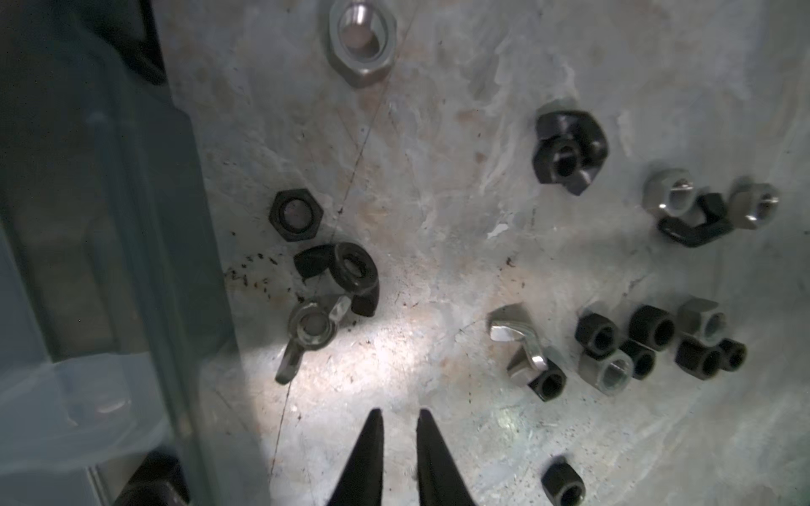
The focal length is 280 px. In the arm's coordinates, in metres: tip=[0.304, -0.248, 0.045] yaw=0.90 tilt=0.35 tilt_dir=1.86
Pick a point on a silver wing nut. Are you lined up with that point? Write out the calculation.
Silver wing nut: at (306, 334)
Where the gripper would land: (378, 357)
Error right in the image ≈ -0.032 m
Error up in the image ≈ 0.016 m
Image right, in the arm's axes = (cos(yaw), sin(yaw)) = (cos(0.90), sin(0.90)) = (0.622, 0.783)
Image up, in the arm's axes = (-sin(yaw), cos(yaw)) = (-0.783, 0.622)
Move = error right * image right + error up * image up = -0.032 * (0.622, 0.783) + 0.016 * (-0.783, 0.622) = (-0.032, -0.015) m
Target = tip + move = (0.304, -0.248) + (-0.032, -0.015) = (0.272, -0.263) m
Distance to move = sqrt((-0.032)^2 + (-0.015)^2) = 0.035 m
Lined up (within 0.02 m)? 0.035 >= 0.02, so no
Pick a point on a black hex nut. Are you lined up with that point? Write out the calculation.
Black hex nut: at (296, 213)
Where the gripper would land: (378, 357)
Error right in the image ≈ -0.033 m
Error up in the image ≈ 0.063 m
Image right, in the arm's axes = (cos(yaw), sin(yaw)) = (cos(0.90), sin(0.90)) = (0.622, 0.783)
Image up, in the arm's axes = (-sin(yaw), cos(yaw)) = (-0.783, 0.622)
Move = error right * image right + error up * image up = -0.033 * (0.622, 0.783) + 0.063 * (-0.783, 0.622) = (-0.070, 0.013) m
Target = tip + move = (0.304, -0.248) + (-0.070, 0.013) = (0.234, -0.235) m
Distance to move = sqrt((-0.070)^2 + 0.013^2) = 0.071 m
Lined up (within 0.02 m)? 0.071 >= 0.02, so no
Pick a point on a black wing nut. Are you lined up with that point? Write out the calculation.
Black wing nut: at (346, 270)
Where the gripper would land: (378, 357)
Error right in the image ≈ -0.014 m
Error up in the image ≈ 0.044 m
Image right, in the arm's axes = (cos(yaw), sin(yaw)) = (cos(0.90), sin(0.90)) = (0.622, 0.783)
Image up, in the arm's axes = (-sin(yaw), cos(yaw)) = (-0.783, 0.622)
Move = error right * image right + error up * image up = -0.014 * (0.622, 0.783) + 0.044 * (-0.783, 0.622) = (-0.043, 0.016) m
Target = tip + move = (0.304, -0.248) + (-0.043, 0.016) = (0.261, -0.232) m
Distance to move = sqrt((-0.043)^2 + 0.016^2) = 0.046 m
Lined up (within 0.02 m)? 0.046 >= 0.02, so no
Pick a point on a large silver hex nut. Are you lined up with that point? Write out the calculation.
Large silver hex nut: at (361, 41)
Where the gripper would land: (378, 357)
Error right in the image ≈ -0.006 m
Error up in the image ≈ 0.123 m
Image right, in the arm's axes = (cos(yaw), sin(yaw)) = (cos(0.90), sin(0.90)) = (0.622, 0.783)
Image up, in the arm's axes = (-sin(yaw), cos(yaw)) = (-0.783, 0.622)
Move = error right * image right + error up * image up = -0.006 * (0.622, 0.783) + 0.123 * (-0.783, 0.622) = (-0.100, 0.072) m
Target = tip + move = (0.304, -0.248) + (-0.100, 0.072) = (0.204, -0.176) m
Distance to move = sqrt((-0.100)^2 + 0.072^2) = 0.123 m
Lined up (within 0.02 m)? 0.123 >= 0.02, so no
